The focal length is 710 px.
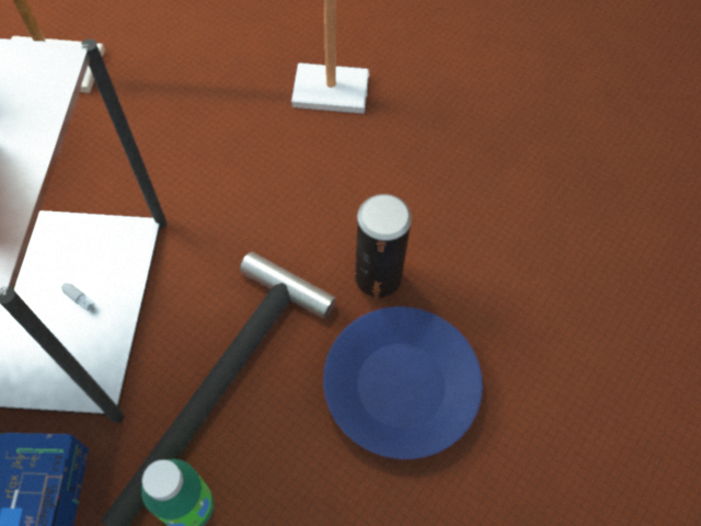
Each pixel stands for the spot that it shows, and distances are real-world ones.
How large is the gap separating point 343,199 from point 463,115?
207mm

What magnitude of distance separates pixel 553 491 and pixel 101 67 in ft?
1.895

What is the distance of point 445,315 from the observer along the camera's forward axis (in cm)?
78.8

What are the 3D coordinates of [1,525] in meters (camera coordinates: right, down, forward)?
(-0.305, 0.229, 0.623)

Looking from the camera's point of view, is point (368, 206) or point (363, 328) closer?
point (368, 206)

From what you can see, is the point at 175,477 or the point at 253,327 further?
the point at 253,327

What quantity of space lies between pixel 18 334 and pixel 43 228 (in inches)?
5.22

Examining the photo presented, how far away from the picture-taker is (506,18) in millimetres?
1017

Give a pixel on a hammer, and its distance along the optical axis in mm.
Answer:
[223,372], 726 mm

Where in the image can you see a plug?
(77,295)

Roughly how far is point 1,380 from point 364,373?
0.374m

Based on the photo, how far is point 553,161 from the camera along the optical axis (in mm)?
894

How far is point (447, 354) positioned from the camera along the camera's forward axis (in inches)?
29.70

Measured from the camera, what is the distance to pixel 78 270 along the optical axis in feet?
2.615

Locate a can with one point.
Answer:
(381, 244)

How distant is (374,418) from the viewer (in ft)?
2.383

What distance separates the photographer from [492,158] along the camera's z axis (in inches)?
35.22

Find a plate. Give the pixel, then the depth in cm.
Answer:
(402, 382), 74.5 cm

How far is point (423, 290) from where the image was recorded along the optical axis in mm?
802

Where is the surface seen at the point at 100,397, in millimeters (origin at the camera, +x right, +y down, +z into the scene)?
(-231, 124, 659)
